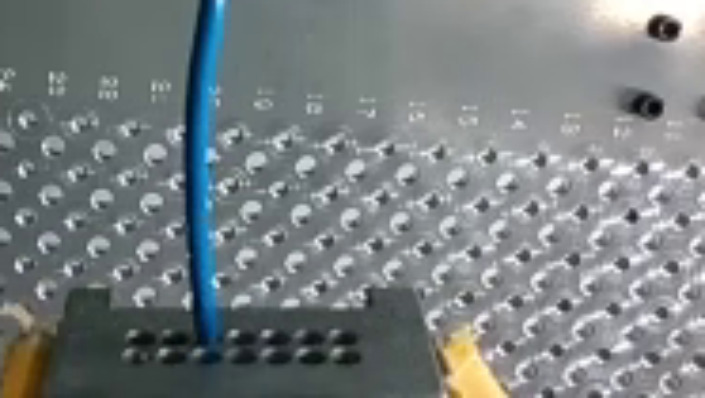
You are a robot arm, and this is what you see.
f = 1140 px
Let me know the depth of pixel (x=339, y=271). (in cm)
I'd estimate 46.4 cm.

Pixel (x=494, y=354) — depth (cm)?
The depth is 48.2 cm.

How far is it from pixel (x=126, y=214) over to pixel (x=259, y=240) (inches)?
approx 2.1 in

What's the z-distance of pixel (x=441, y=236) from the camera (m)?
About 0.464 m.

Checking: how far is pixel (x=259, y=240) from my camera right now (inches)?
I'd estimate 17.9 in.

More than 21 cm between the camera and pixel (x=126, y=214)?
yes

